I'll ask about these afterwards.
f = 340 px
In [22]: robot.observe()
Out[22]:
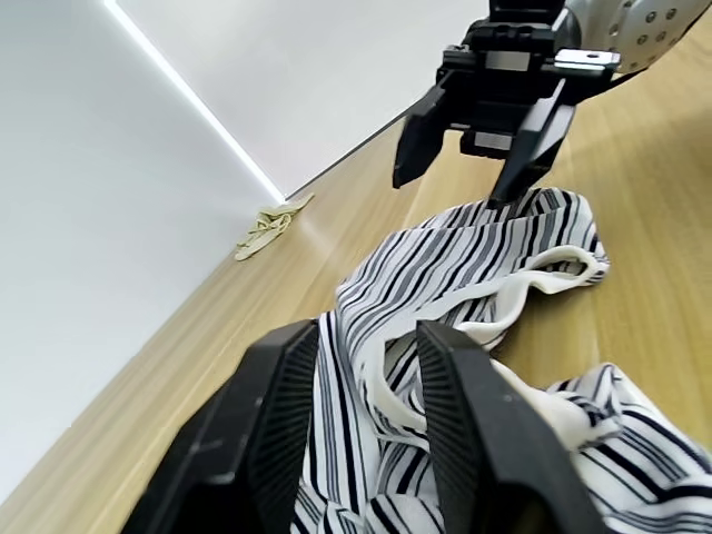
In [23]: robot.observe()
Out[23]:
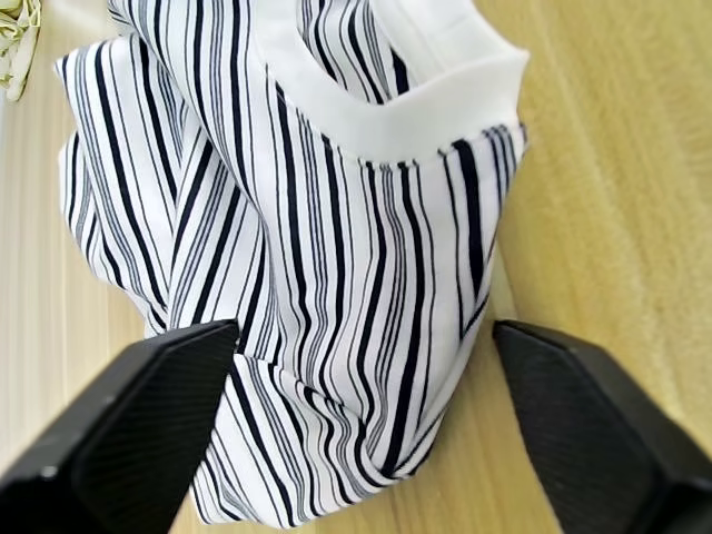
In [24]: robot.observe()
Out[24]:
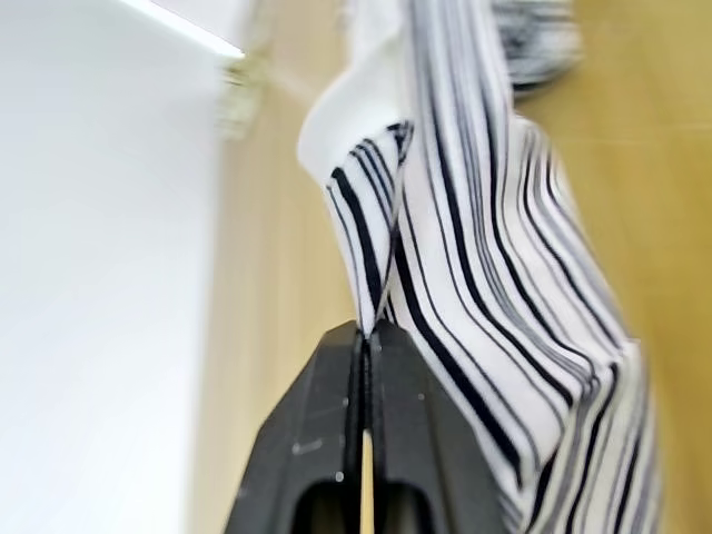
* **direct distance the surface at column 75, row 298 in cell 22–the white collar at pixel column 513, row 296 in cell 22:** 83 centimeters
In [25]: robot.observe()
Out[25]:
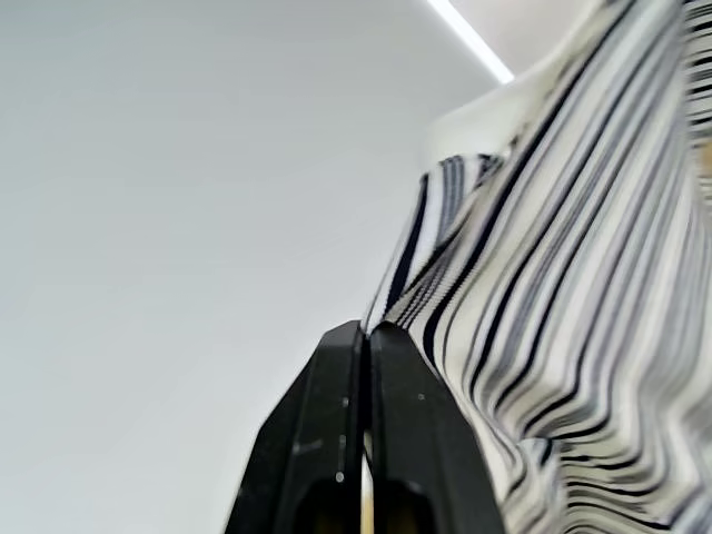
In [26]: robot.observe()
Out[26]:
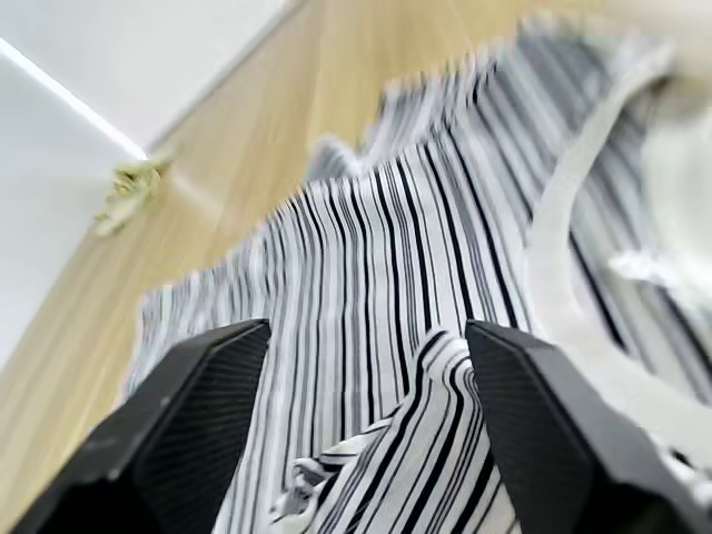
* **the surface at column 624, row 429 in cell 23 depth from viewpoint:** 5 centimeters
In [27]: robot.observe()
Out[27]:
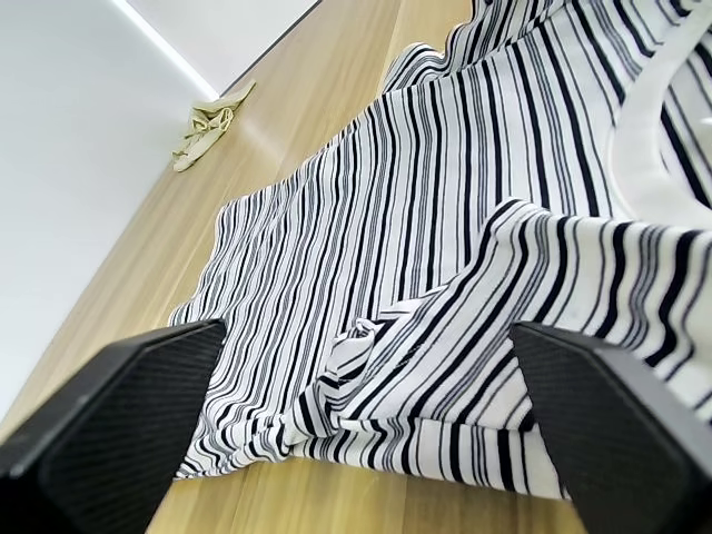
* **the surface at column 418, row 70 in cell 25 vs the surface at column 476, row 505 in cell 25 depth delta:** 80 centimeters
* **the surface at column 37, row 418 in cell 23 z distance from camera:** 33 centimeters
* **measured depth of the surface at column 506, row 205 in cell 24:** 16 centimeters
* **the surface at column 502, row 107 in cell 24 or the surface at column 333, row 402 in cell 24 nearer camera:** the surface at column 333, row 402 in cell 24
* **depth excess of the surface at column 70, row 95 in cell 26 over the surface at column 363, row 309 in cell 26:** 56 centimeters
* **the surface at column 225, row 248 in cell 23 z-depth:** 14 centimeters
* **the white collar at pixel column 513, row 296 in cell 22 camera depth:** 18 centimeters
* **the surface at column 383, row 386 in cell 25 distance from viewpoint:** 7 centimeters
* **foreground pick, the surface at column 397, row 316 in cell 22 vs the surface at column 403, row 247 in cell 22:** the surface at column 397, row 316 in cell 22
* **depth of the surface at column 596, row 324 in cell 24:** 14 centimeters
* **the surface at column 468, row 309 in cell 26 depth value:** 15 centimeters
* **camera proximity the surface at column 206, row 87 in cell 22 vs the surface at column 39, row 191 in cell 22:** the surface at column 39, row 191 in cell 22
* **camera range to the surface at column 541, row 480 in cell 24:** 13 centimeters
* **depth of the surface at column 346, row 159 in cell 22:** 82 centimeters
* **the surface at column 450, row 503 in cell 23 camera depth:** 11 centimeters
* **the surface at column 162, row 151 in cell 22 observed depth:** 84 centimeters
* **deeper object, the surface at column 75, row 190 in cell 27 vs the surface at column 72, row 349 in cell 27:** the surface at column 75, row 190 in cell 27
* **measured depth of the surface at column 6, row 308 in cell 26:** 61 centimeters
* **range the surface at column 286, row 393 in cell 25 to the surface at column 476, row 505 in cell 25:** 4 centimeters
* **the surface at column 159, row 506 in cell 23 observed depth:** 6 centimeters
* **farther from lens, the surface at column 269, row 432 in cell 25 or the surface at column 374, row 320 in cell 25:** the surface at column 374, row 320 in cell 25
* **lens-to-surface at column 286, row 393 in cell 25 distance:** 7 centimeters
